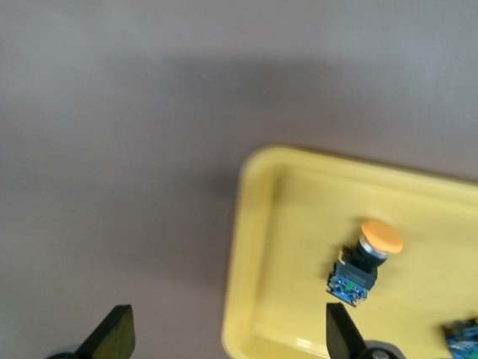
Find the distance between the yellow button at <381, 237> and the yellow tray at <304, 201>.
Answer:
approx 0.076 m
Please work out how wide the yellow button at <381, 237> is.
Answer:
0.037 m wide.
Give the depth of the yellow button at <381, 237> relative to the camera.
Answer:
Estimated at 0.290 m.
